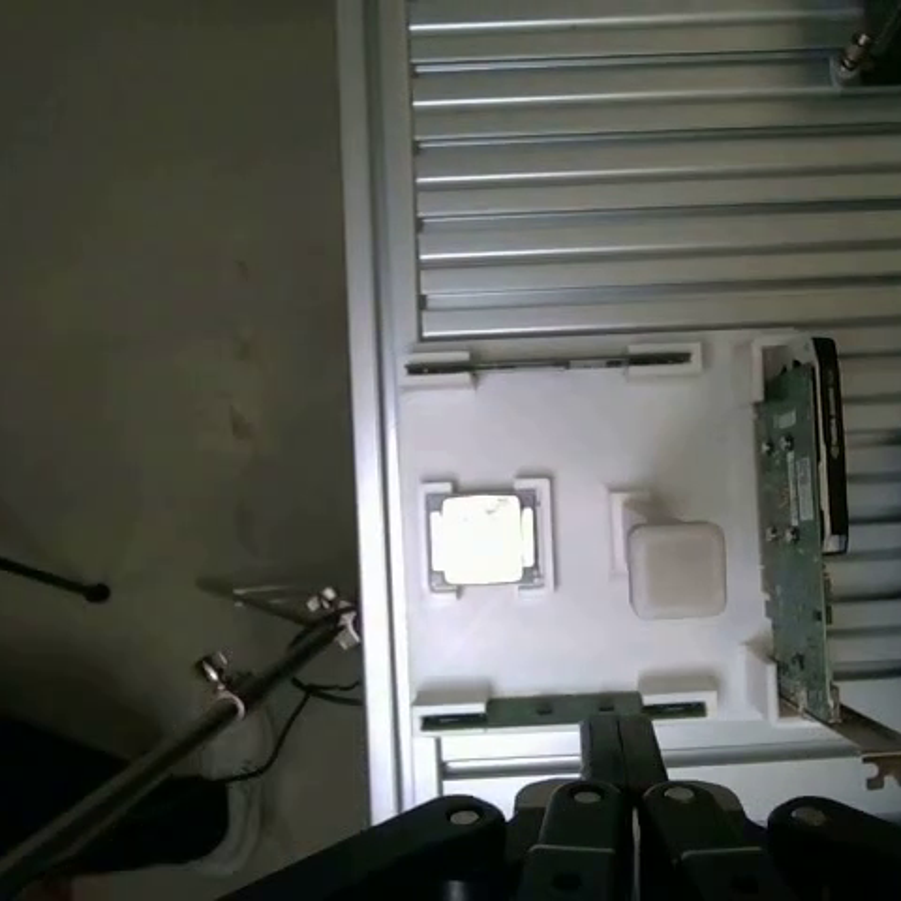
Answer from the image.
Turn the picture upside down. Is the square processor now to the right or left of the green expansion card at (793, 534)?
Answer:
right
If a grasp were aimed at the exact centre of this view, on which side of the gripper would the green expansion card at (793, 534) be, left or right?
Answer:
right
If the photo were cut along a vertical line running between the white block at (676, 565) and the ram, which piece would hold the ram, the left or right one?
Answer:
left
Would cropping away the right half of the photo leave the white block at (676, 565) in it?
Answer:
no
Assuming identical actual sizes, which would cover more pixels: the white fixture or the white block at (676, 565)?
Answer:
the white block
